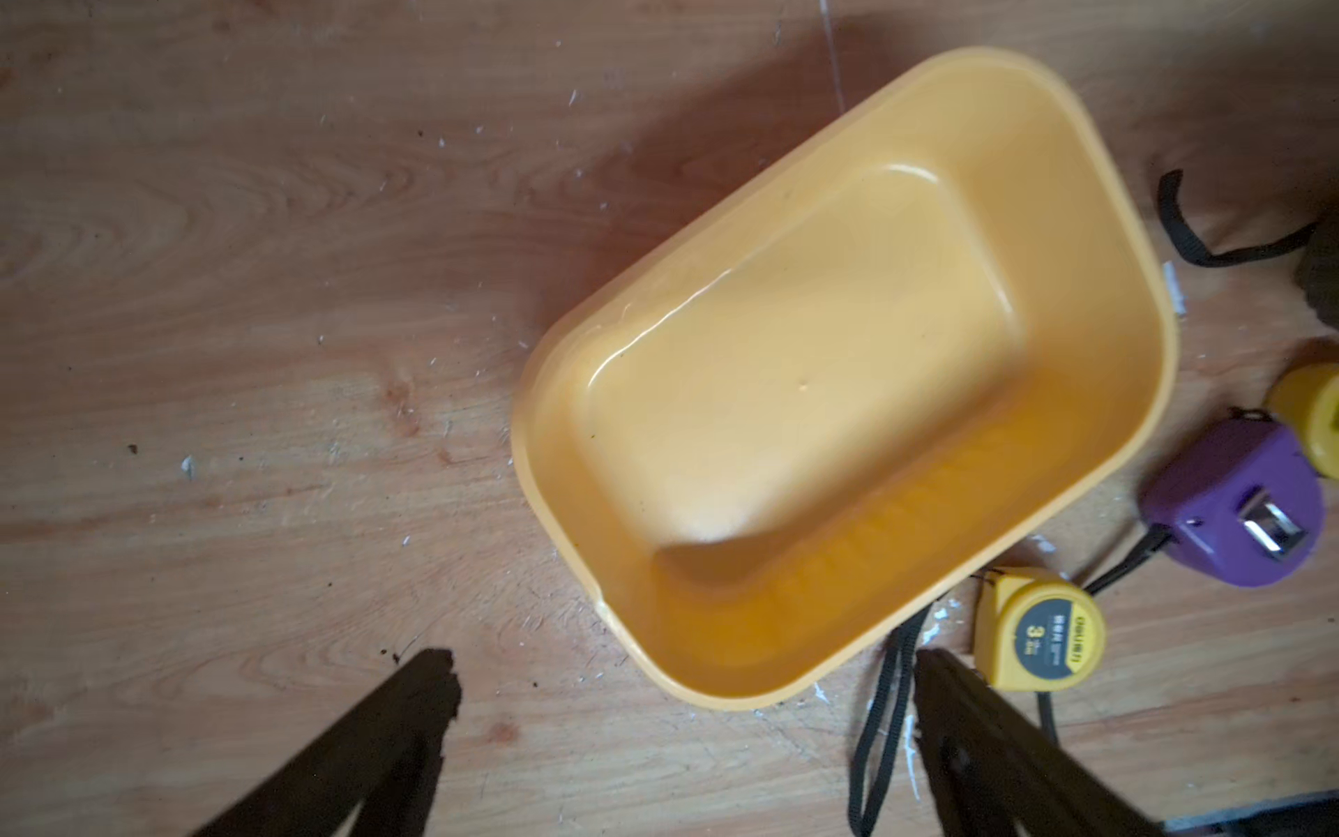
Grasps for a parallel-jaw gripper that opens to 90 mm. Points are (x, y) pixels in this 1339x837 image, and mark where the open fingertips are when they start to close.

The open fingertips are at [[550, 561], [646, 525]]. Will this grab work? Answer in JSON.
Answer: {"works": true}

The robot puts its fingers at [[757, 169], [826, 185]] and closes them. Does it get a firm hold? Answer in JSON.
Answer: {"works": false, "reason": "slips"}

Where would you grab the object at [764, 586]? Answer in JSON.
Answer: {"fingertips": [[708, 190], [748, 258]]}

